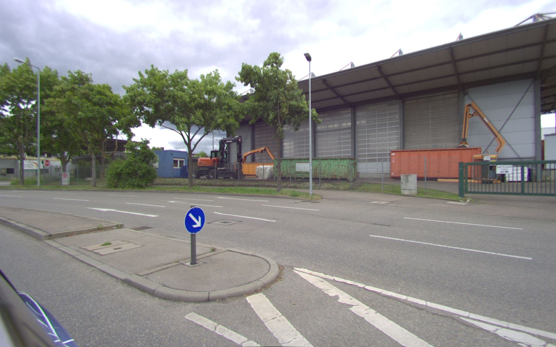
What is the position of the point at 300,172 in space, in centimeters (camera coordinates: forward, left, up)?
(2362, -220, 3)

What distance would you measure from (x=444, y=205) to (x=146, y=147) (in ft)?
75.6

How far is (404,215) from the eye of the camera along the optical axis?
9963mm

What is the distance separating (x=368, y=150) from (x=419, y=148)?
16.3 ft

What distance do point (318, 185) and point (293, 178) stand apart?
2.60m

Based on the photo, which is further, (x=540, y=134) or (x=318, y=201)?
(x=540, y=134)

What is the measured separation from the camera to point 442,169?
23.4 meters

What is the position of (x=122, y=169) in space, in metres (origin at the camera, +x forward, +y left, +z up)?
(24.12, 12.66, 0.22)

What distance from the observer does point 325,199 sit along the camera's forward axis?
52.3 ft

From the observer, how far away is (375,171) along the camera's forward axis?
30.1 meters

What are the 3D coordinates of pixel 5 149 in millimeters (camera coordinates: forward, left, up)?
(55673, 51643, 4416)

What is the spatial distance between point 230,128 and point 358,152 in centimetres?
1630

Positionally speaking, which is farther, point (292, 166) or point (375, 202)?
point (292, 166)

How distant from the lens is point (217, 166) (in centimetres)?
2971

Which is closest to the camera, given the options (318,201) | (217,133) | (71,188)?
(318,201)

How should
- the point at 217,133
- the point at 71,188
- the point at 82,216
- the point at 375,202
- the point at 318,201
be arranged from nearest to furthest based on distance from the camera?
the point at 82,216 → the point at 375,202 → the point at 318,201 → the point at 217,133 → the point at 71,188

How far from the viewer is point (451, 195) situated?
579 inches

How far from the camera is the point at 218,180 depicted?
1092 inches

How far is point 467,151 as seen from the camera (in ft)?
73.7

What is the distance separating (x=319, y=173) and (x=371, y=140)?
10.8 metres

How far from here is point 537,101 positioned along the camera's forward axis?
22139 millimetres

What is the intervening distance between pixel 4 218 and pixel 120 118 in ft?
60.1

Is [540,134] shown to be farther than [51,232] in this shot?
Yes
